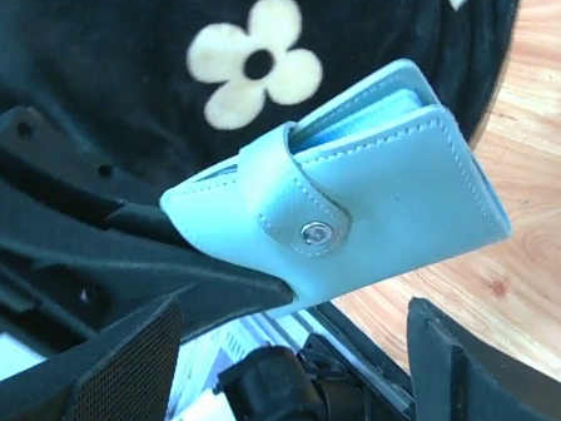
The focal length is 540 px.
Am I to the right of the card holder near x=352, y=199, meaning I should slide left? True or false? false
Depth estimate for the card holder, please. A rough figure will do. 0.16 meters
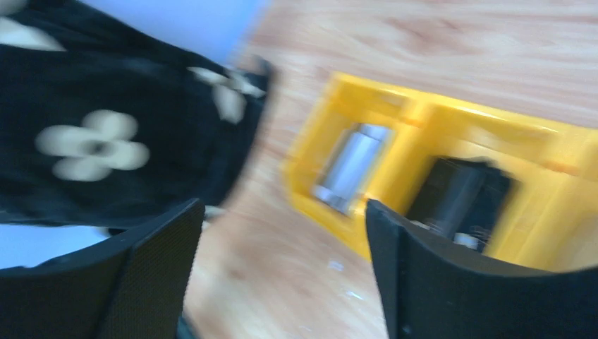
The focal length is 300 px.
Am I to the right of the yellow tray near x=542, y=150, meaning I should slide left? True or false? false
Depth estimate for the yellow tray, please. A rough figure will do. 0.24 meters
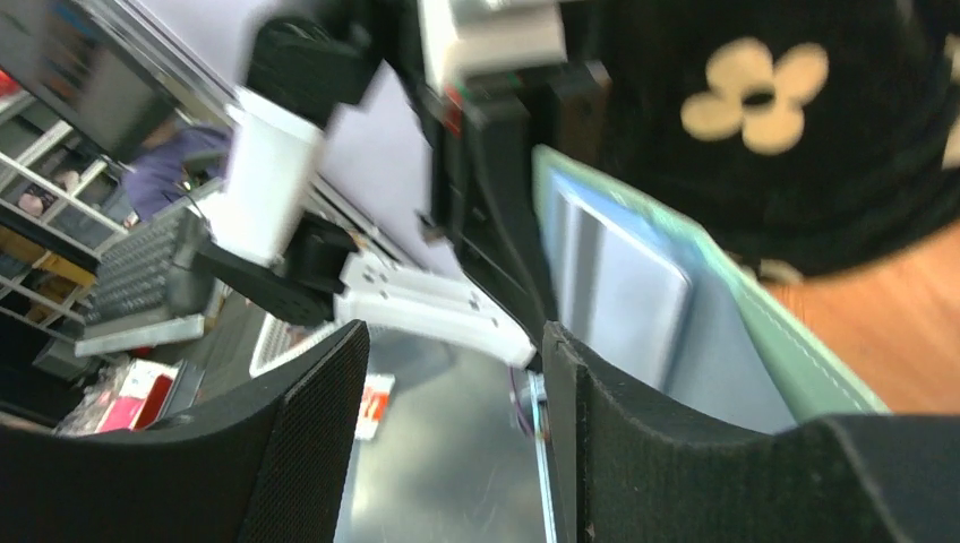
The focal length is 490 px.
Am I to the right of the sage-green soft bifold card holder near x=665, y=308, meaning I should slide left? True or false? false
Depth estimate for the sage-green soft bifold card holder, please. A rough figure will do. 0.16 meters
